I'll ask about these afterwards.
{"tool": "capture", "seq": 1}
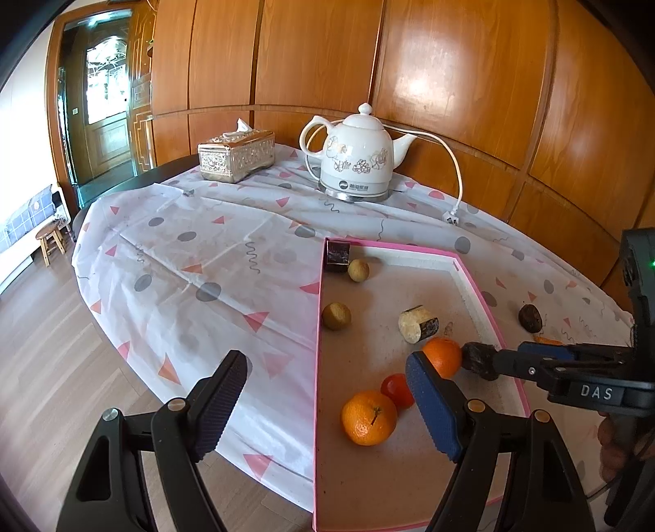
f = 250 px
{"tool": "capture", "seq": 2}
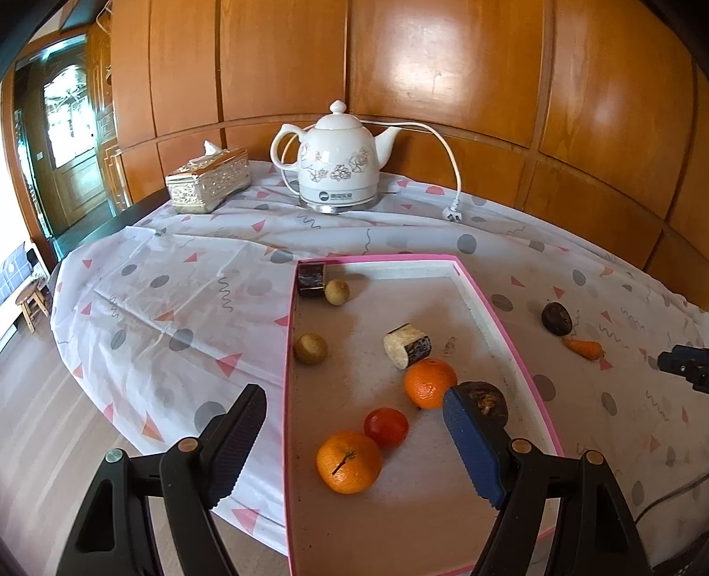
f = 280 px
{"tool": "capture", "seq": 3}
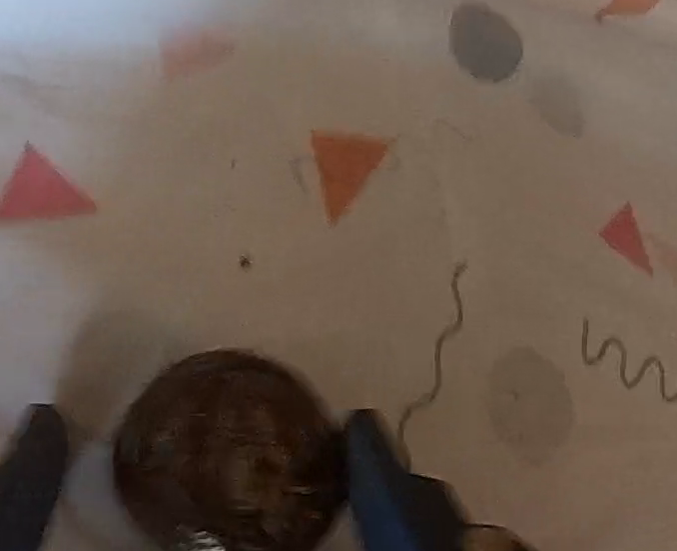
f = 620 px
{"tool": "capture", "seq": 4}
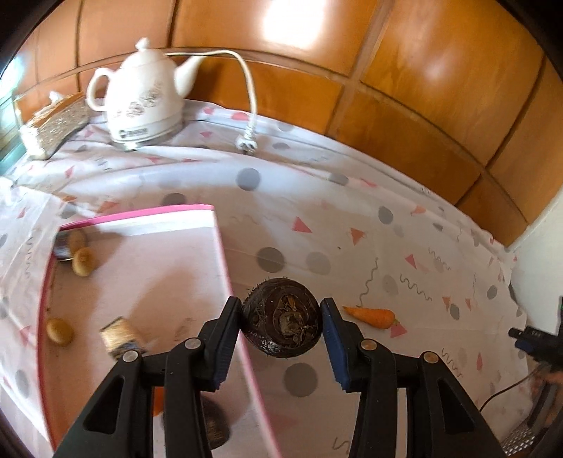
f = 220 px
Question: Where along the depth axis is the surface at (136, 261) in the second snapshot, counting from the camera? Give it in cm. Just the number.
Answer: 37

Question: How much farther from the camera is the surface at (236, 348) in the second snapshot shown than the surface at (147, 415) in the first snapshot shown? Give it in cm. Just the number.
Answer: 18

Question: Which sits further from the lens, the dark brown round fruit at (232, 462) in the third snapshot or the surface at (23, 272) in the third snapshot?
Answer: surface at (23, 272) in the third snapshot

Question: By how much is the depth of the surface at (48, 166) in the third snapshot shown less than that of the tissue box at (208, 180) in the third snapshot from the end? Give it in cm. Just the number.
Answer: 33

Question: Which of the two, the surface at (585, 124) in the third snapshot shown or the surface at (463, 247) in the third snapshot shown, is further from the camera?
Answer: surface at (585, 124) in the third snapshot shown

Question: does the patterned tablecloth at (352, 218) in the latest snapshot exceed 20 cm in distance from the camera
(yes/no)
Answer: yes

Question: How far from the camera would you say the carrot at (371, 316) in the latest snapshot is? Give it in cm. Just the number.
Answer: 20

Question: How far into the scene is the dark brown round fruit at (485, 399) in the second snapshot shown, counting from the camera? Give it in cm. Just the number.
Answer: 17

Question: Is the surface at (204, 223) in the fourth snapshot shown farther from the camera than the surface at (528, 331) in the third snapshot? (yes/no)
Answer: yes

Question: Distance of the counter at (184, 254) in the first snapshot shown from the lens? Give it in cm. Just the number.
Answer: 30

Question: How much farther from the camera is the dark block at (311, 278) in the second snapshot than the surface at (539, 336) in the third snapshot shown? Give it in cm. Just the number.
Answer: 11

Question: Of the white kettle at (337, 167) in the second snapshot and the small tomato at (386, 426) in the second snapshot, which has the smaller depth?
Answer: small tomato

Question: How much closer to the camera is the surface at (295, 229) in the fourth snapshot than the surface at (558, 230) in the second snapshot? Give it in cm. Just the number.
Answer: 20

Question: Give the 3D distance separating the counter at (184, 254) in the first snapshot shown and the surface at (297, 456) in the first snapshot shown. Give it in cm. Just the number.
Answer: 28

